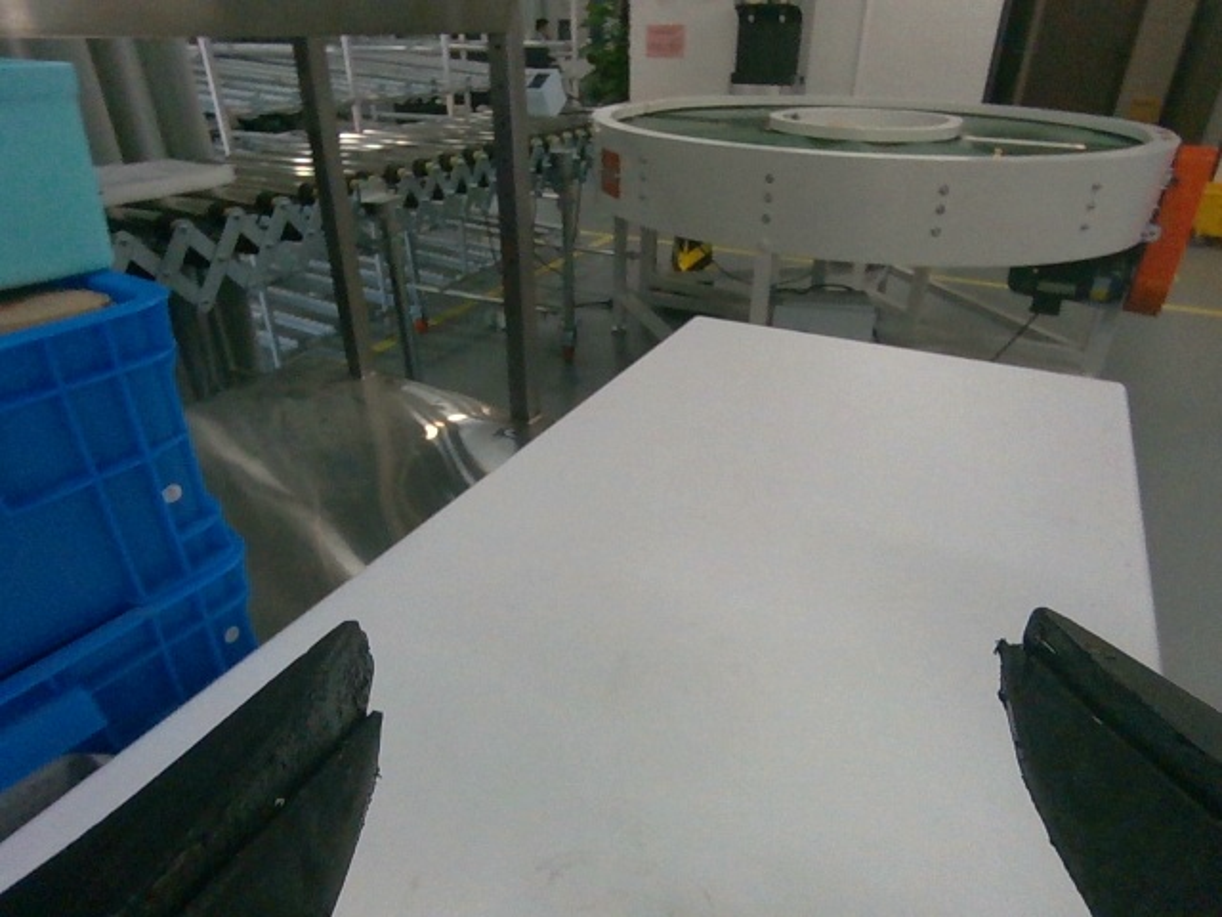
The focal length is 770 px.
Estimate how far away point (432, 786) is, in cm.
38.0
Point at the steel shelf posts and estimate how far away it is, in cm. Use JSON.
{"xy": [512, 213], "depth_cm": 114.1}
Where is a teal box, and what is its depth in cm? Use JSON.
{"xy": [48, 172], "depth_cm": 39.1}
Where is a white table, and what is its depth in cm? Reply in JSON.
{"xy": [802, 554], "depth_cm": 55.0}
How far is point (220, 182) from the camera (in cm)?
159.1
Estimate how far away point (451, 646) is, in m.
0.47
